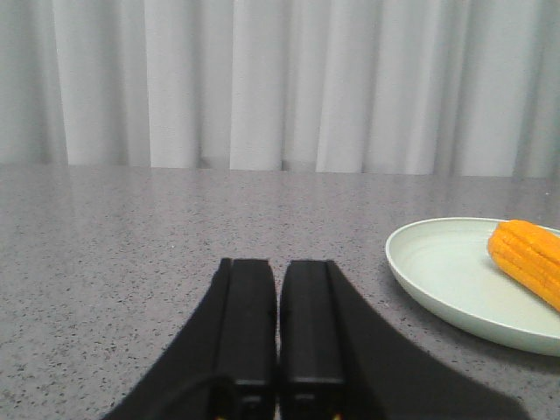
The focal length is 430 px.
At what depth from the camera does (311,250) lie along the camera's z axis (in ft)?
1.37

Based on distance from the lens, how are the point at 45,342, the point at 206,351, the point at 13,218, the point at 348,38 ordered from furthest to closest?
the point at 348,38 → the point at 13,218 → the point at 45,342 → the point at 206,351

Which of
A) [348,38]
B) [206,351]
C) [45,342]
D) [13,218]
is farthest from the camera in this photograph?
[348,38]

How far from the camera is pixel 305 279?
0.11m

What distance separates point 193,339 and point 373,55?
67.2 cm

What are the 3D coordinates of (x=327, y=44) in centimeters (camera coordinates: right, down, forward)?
(7.4, -23.0, 67.8)

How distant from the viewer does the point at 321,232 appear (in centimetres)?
46.2

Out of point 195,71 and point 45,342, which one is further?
point 195,71

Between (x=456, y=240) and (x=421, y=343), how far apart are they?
170mm

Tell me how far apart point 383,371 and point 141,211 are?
0.50 m

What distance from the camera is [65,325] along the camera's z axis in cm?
29.5

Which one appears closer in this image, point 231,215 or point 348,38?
point 231,215

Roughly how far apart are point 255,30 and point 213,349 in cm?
66.6

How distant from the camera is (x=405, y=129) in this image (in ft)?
2.30

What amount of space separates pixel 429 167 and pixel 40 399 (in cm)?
63.3

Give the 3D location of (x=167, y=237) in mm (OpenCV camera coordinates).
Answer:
(-118, 49, 446)

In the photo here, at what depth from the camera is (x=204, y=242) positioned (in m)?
0.43

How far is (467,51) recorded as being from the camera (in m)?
0.67

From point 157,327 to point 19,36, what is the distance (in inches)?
25.58

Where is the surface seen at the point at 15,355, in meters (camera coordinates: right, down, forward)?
(-0.162, 0.101, 0.264)

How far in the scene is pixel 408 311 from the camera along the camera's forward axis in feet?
1.03

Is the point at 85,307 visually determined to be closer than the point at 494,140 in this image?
Yes

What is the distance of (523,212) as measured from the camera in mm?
533
